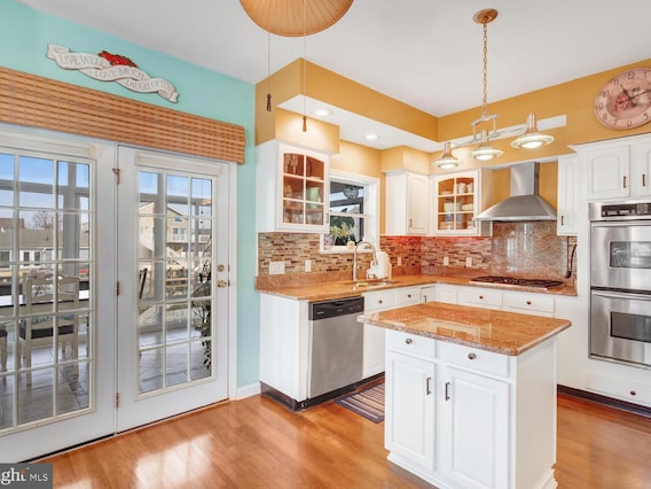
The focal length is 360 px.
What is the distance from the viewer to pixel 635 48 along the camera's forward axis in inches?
105

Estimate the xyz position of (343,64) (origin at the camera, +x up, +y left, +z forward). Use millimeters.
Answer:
(1488, -152, 2996)

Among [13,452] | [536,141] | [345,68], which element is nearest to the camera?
[536,141]

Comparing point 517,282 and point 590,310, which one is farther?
point 517,282

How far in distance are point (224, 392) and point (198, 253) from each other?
1.24 m

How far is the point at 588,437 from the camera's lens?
2.48 m

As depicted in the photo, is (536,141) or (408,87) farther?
(408,87)

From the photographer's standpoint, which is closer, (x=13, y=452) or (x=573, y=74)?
(x=13, y=452)

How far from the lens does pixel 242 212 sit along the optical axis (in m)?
3.33

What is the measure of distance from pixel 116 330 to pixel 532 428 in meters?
2.72

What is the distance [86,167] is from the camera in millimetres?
2572

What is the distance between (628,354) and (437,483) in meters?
2.11

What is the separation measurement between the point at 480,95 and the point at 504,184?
119 centimetres

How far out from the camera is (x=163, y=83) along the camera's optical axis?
2857 millimetres

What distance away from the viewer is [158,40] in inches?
106

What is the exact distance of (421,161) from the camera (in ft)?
14.9

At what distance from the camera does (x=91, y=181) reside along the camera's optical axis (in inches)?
102

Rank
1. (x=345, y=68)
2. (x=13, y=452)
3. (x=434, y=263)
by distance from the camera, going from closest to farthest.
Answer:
(x=13, y=452) → (x=345, y=68) → (x=434, y=263)

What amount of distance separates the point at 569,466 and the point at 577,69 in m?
3.04

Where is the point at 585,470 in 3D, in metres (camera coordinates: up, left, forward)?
(-1.36, -1.57, 2.12)

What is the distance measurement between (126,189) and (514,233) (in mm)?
3969

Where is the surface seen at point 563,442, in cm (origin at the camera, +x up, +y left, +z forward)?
(-136, -164, 242)

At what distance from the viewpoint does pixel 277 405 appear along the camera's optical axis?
3.12 metres
